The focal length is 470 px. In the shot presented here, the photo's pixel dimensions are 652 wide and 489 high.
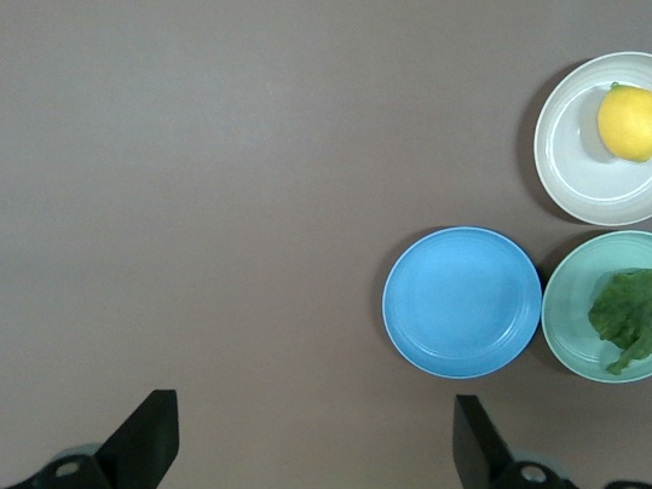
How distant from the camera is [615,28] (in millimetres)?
522

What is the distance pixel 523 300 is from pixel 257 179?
369 millimetres

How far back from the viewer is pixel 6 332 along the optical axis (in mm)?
662

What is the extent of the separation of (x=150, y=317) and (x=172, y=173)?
19.7 centimetres

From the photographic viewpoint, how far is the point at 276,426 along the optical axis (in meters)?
0.656

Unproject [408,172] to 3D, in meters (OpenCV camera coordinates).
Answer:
(0.102, -0.089, 0.575)

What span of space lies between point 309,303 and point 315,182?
15.8 centimetres

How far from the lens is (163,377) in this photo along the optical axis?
656 mm

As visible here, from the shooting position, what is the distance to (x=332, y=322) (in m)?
0.621

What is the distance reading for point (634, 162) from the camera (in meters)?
0.538

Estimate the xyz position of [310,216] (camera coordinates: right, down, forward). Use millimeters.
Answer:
(-19, -36, 596)

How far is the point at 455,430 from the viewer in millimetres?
146

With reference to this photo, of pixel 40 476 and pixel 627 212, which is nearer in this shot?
pixel 40 476

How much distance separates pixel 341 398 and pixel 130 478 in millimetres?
545

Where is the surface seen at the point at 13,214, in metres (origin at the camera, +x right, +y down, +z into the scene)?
(-0.409, -0.039, 0.628)

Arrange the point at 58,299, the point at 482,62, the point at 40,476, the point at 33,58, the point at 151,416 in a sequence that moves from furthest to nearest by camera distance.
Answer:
the point at 58,299 → the point at 33,58 → the point at 482,62 → the point at 151,416 → the point at 40,476

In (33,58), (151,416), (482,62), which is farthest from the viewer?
(33,58)

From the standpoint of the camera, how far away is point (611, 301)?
56.2cm

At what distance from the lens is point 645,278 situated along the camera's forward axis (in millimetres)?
550

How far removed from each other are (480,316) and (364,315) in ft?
0.491

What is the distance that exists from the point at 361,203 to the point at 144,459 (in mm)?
480

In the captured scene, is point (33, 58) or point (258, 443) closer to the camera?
point (33, 58)

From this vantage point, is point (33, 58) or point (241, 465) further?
point (241, 465)
